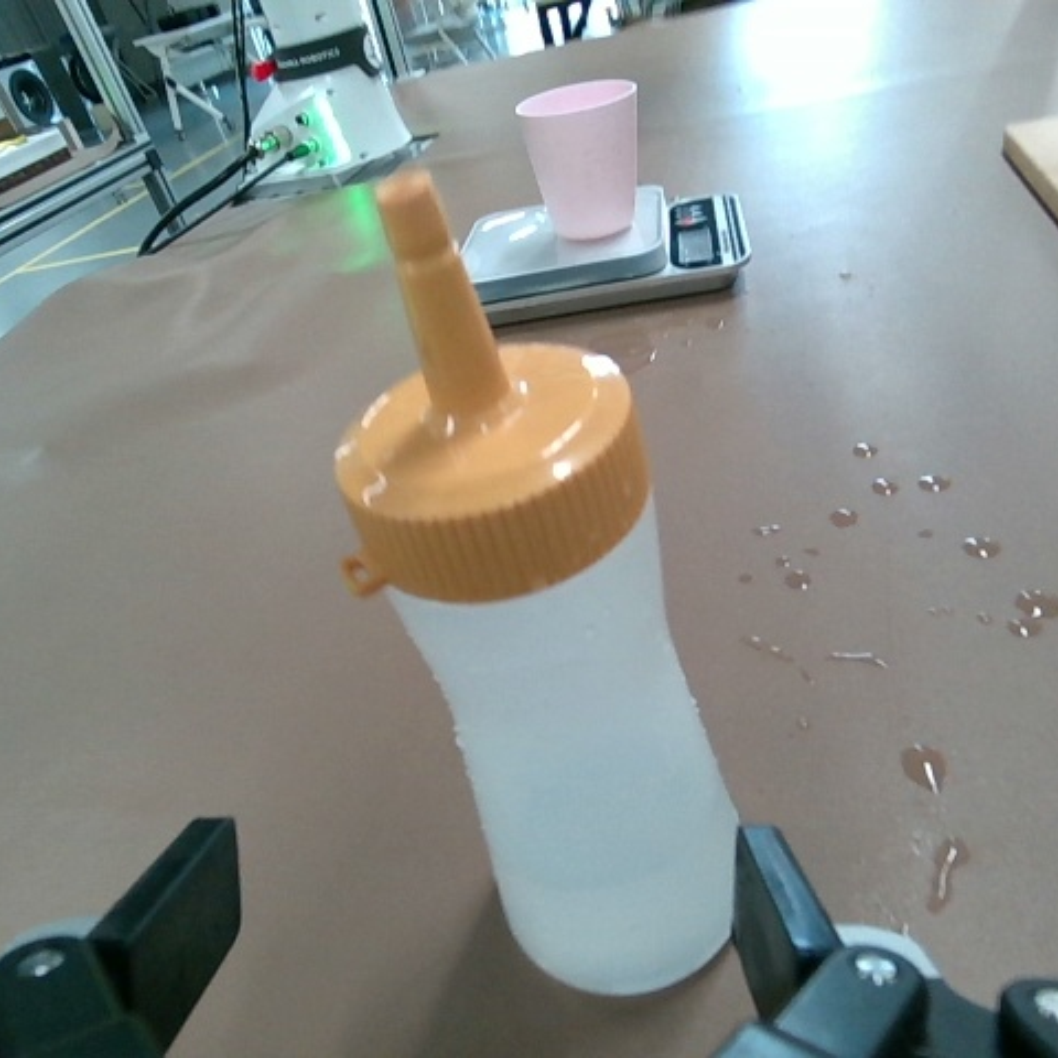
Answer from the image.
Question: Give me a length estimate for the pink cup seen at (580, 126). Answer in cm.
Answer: Somewhere around 10.1 cm.

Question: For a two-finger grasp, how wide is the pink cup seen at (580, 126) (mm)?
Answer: That'd be about 66 mm.

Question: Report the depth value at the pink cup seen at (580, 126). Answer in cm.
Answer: It's roughly 51.6 cm from the lens.

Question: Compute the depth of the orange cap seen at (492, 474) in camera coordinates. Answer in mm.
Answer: The camera is 129 mm from the orange cap seen at (492, 474).

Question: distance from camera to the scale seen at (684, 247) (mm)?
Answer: Approximately 572 mm.

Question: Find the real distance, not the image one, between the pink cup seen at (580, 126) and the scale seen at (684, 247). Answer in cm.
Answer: Straight line: 10.6 cm.

